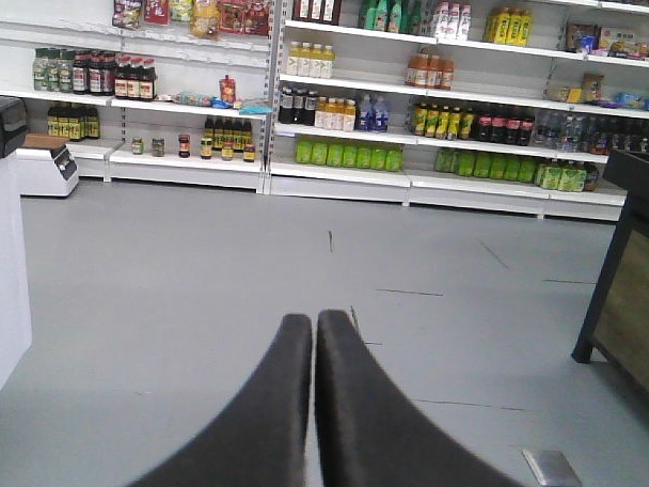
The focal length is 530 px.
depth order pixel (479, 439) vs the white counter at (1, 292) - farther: pixel (479, 439)
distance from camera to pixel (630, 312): 168 centimetres
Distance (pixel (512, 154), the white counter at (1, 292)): 320 centimetres
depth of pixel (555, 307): 229 centimetres
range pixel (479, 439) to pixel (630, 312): 64 centimetres
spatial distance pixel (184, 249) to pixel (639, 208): 174 centimetres
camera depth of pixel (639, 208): 164 centimetres
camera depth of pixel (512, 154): 349 centimetres
